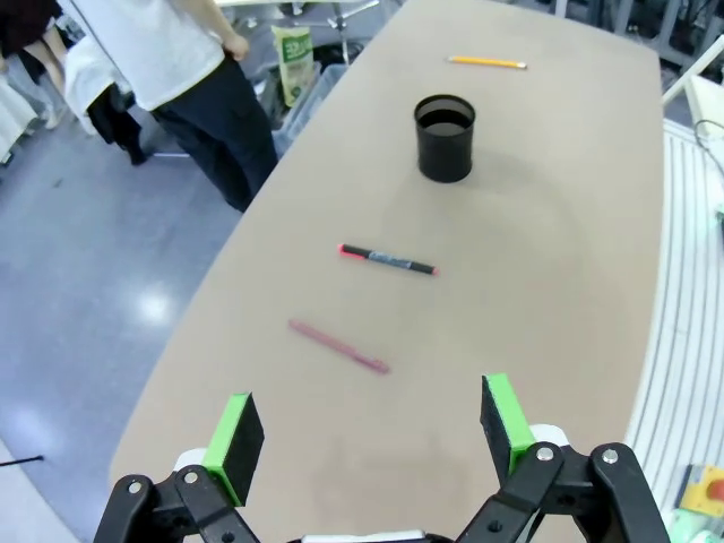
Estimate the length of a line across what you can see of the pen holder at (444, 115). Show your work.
True size ≈ 7.2 cm
Edge pixels: (417, 138), (472, 138)
Apparent size = 472 - 417 = 55 px
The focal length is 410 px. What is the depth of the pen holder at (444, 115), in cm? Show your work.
Distance from the camera = focal length × true size / apparent size = 410 × 7.2 / 55 = 53.7 cm
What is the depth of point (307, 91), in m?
1.876
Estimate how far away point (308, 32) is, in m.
1.712
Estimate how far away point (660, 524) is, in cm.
6.0
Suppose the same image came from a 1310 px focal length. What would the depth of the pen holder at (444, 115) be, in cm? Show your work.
Distance from the camera = focal length × true size / apparent size = 1310 × 7.2 / 55 = 171.5 cm
